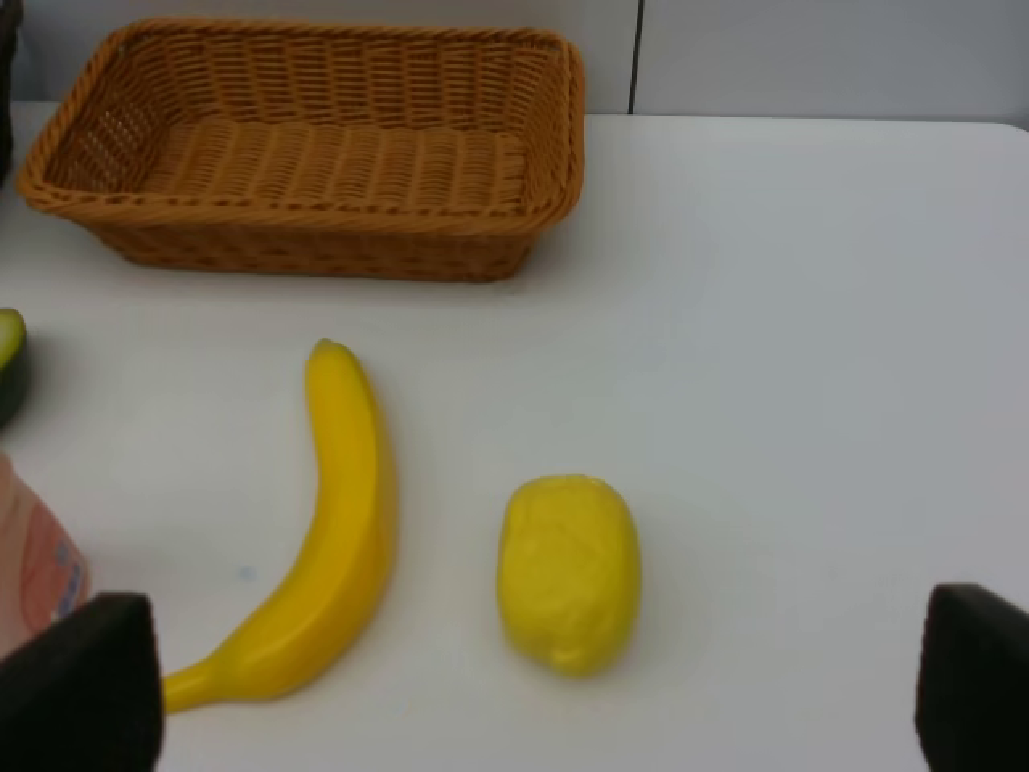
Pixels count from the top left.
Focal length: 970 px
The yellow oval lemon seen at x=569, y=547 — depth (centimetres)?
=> Depth: 37.4 centimetres.
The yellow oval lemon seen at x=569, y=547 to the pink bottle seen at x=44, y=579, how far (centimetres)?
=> Roughly 21.0 centimetres.
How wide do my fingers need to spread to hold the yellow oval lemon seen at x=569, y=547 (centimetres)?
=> The yellow oval lemon seen at x=569, y=547: about 5.4 centimetres.
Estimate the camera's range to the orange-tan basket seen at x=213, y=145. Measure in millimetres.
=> 631 millimetres.
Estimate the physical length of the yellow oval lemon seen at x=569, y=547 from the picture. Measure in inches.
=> close to 3.1 inches
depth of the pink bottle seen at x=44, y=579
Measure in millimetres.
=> Somewhere near 390 millimetres.
